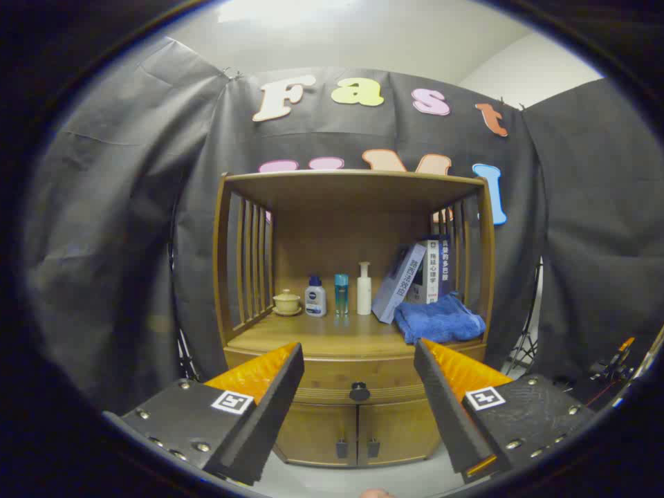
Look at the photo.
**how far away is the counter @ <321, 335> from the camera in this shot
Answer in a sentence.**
The range from the camera to the counter @ <321, 335> is 49.3 centimetres.

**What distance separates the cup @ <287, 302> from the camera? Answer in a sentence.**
Along the camera's viewing axis, the cup @ <287, 302> is 63.4 centimetres out.

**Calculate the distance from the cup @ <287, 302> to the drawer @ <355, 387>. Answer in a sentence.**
Going straight from the cup @ <287, 302> to the drawer @ <355, 387> covers 35.4 centimetres.

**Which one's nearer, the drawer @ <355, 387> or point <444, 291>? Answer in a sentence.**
From the camera's viewpoint, the closer of the drawer @ <355, 387> and point <444, 291> is the drawer @ <355, 387>.

